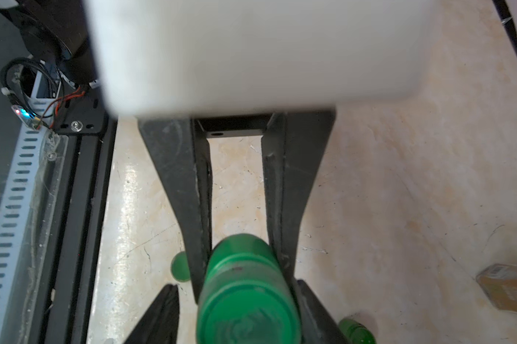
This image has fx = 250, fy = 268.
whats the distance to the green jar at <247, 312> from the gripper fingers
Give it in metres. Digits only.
0.018
